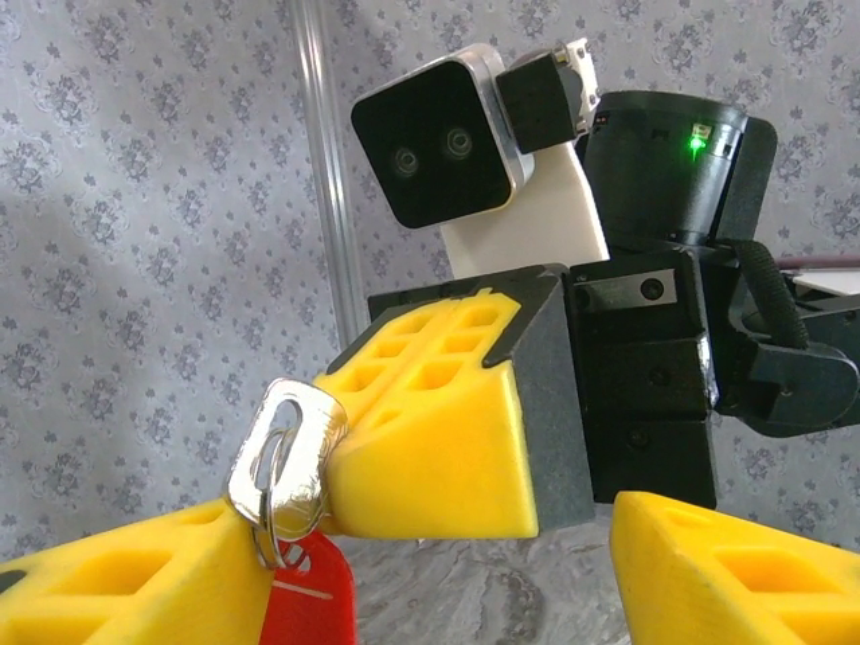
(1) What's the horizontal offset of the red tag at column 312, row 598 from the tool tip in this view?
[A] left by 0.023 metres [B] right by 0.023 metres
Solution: [A]
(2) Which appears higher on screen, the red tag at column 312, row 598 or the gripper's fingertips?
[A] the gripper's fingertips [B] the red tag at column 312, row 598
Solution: [A]
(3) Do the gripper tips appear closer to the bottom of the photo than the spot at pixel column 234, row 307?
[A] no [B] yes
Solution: [B]
